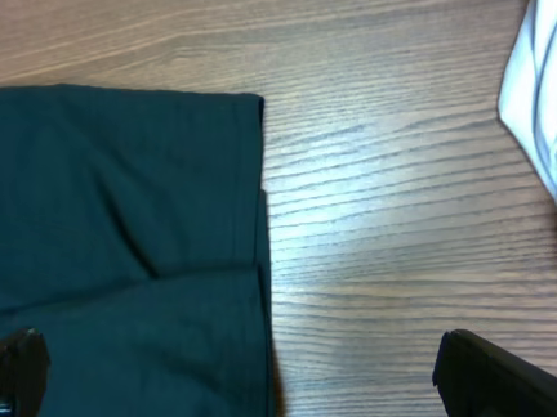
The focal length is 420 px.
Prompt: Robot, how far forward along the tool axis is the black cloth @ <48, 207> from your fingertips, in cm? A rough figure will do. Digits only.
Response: 28

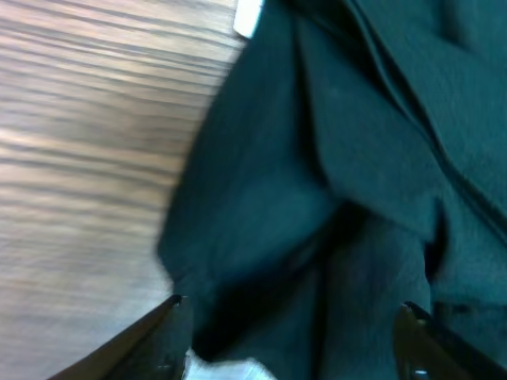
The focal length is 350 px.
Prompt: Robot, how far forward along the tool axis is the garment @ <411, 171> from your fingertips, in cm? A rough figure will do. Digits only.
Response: 6

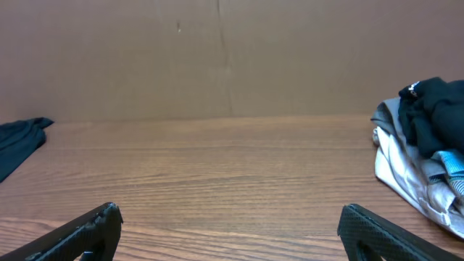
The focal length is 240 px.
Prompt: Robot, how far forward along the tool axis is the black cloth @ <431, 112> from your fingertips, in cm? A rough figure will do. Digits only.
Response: 20

